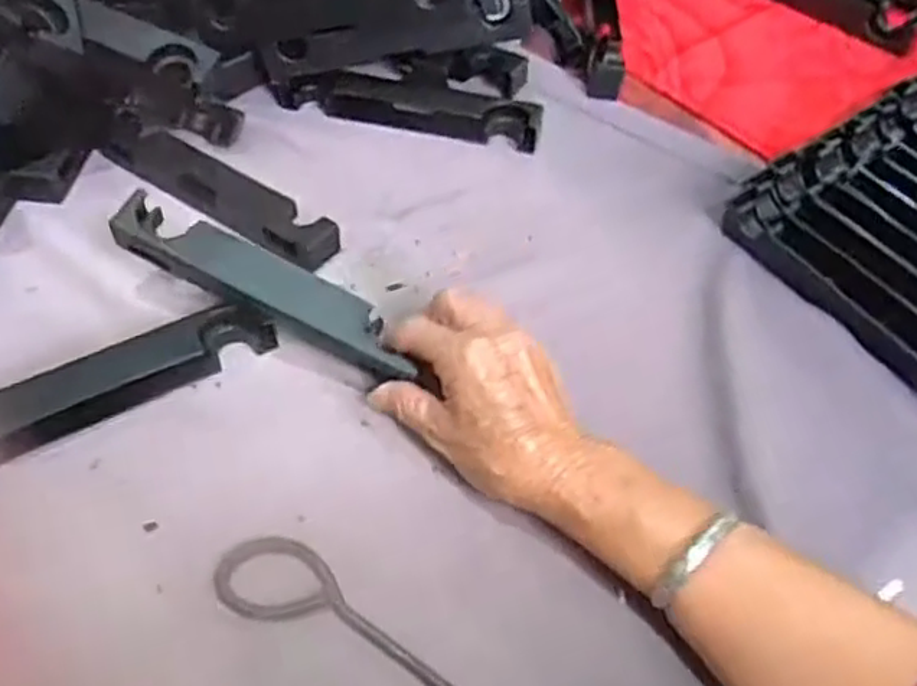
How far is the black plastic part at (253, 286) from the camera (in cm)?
49.9
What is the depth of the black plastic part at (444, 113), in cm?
66.7
